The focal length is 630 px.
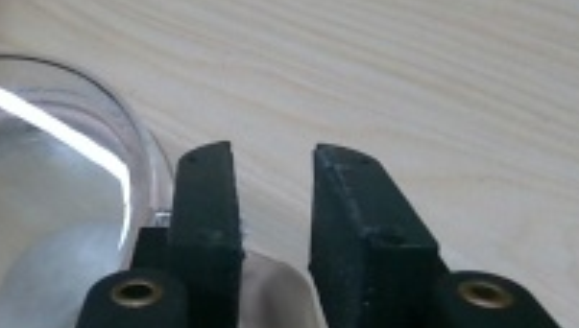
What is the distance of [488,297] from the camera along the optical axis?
7.5 centimetres

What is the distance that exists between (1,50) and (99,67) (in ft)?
0.175

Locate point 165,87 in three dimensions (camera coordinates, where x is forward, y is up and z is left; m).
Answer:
(0.267, 0.033, 0.054)

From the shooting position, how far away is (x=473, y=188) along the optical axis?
235 millimetres

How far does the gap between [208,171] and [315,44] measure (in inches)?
7.44

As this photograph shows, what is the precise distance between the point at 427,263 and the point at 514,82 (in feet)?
0.662

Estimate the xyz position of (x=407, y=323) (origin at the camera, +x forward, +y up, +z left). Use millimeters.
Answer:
(78, -19, -14)

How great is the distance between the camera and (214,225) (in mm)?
79

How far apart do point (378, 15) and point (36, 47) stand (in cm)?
16.0

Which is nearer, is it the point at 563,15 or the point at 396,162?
the point at 396,162

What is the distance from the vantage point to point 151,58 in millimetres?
277

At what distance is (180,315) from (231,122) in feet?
0.636

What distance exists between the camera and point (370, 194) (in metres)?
0.088

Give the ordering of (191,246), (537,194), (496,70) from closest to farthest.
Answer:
(191,246) < (537,194) < (496,70)

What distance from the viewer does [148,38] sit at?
0.283 m

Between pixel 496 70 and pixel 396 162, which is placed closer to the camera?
pixel 396 162

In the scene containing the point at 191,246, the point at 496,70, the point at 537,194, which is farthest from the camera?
the point at 496,70

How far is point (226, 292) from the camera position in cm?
7.5

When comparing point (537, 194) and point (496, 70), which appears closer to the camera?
point (537, 194)

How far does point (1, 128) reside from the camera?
0.140m

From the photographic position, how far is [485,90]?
0.258m

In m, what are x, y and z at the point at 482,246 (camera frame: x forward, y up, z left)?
(0.224, -0.028, -0.065)

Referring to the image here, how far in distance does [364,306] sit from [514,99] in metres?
0.199
